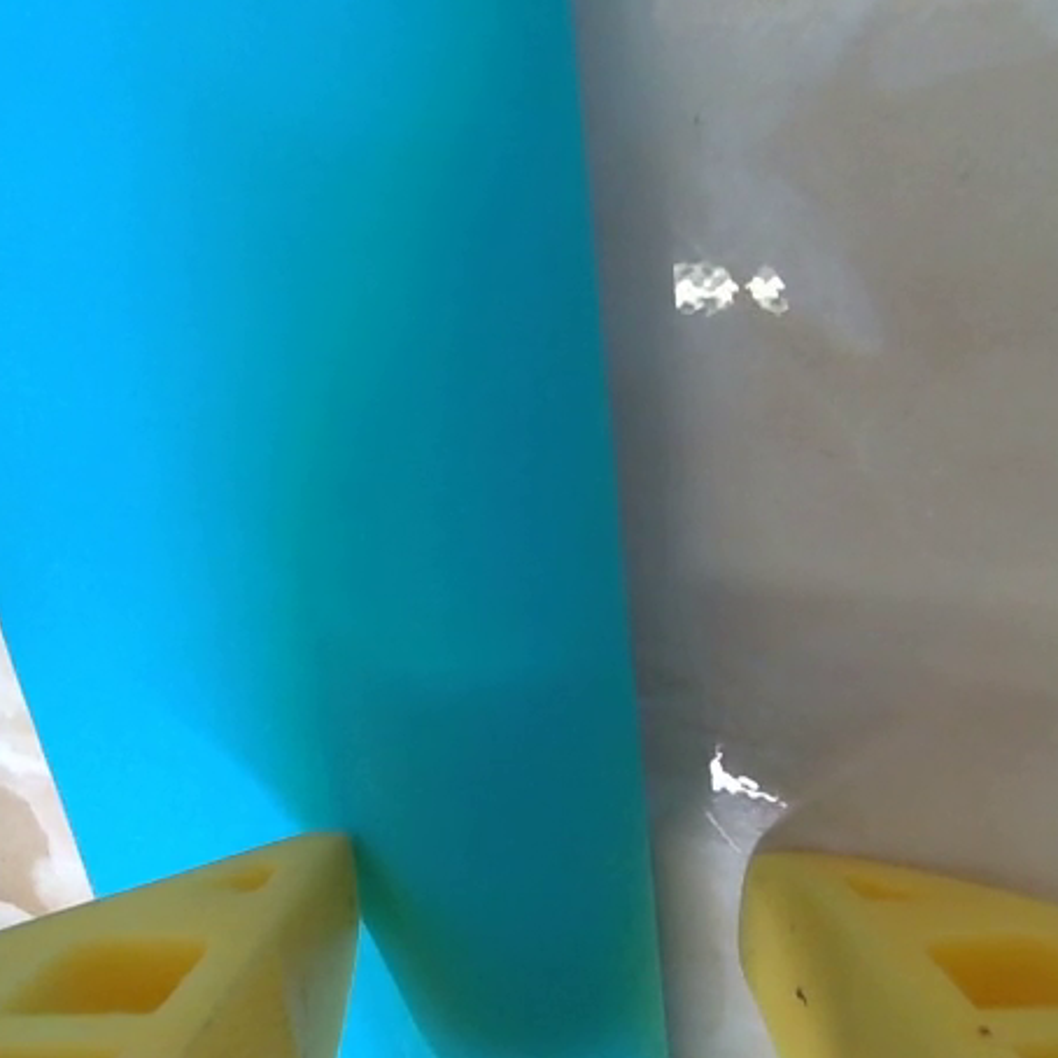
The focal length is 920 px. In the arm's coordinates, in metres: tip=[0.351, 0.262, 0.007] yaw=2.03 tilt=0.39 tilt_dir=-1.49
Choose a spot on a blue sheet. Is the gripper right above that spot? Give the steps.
Blue sheet: at (231, 229)
Spot straight below the gripper: (568, 875)
Gap right in the picture ≈ -0.029 m
Gap up in the picture ≈ 0.062 m
Picture right, in the arm's axes = (cos(yaw), sin(yaw)) = (cos(2.03), sin(2.03)) = (-0.443, 0.896)
Picture up, in the arm's axes = (-sin(yaw), cos(yaw)) = (-0.896, -0.443)
Move = gap right × picture right + gap up × picture up = -0.029 × (-0.443, 0.896) + 0.062 × (-0.896, -0.443) = (-0.043, -0.053) m
Target = tip + move = (0.351, 0.262) + (-0.043, -0.053) = (0.308, 0.209) m
Distance to move = √((-0.043)² + (-0.053)²) = 0.068 m
Lined up (within 0.02 m)? 0.068 ≥ 0.02, so no
